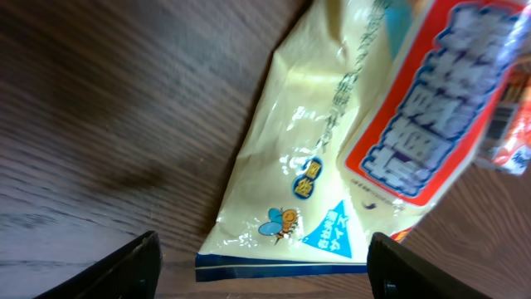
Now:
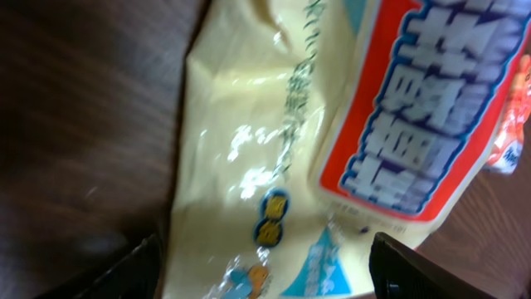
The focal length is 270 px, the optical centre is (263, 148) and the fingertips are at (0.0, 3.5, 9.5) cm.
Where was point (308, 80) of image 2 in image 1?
[351, 86]
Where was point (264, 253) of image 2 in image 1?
[297, 202]
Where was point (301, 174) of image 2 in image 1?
[334, 151]
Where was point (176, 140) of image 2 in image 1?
[253, 107]
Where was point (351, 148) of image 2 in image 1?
[374, 139]
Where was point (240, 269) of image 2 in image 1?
[278, 209]
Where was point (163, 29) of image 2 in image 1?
[261, 34]
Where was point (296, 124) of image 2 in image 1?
[338, 115]
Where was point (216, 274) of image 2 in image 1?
[261, 207]
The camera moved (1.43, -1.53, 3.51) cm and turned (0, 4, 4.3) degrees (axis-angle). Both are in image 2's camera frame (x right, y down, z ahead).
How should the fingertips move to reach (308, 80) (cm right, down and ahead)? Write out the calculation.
Same point in image 1: (351, 86)
Lens distortion: small
Without the rotation = (351, 86) rotated by (0, -4, -4.3) degrees = (326, 82)
Shift in x = 326 - 308 = 18 px
Pixels from centre = 326 - 263 = 63 px
Depth = (focal length * move right - pixels from centre * move ahead) / shift = (270 * 1.43 - 63 * 3.51) / 18 = (386.1 - 221.13) / 18 = 164.97 / 18 = 9.2 cm
Right of the camera = (x - centre x) * depth / focal length = (308 - 263) * 9.2 / 270 = 1.5 cm
Down from the camera = (y - centre y) * depth / focal length = (80 - 148) * 9.2 / 270 = -2.3 cm
From the fingertips = (right, down, depth) - fingertips = (1.5, -2.3, 9.2) - (0.0, 3.5, 9.5) = (1.5, -5.8, -0.3) cm
Between the fingers? no
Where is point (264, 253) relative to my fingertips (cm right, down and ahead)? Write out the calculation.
Same point in image 1: (297, 202)
Lens distortion: small
Without the rotation = (297, 202) rotated by (0, -4, -4.3) degrees = (282, 200)
Shift in y = 200 - 253 = -53 px
Pixels from centre = 200 - 148 = 52 px
Depth = (focal length * move down - pixels from centre * move ahead) / shift = (270 * (-1.53) - 52 * 3.51) / (-53) = (-413.1 - 182.52) / (-53) = -595.62 / (-53) = 11.2 cm
Right of the camera = (x - centre x) * depth / focal length = (264 - 263) * 11.2 / 270 = 0.0 cm
Down from the camera = (y - centre y) * depth / focal length = (253 - 148) * 11.2 / 270 = 4.4 cm
From the fingertips = (right, down, depth) - fingertips = (0.0, 4.4, 11.2) - (0.0, 3.5, 9.5) = (0.0, 0.9, 1.7) cm
Between the fingers? maybe
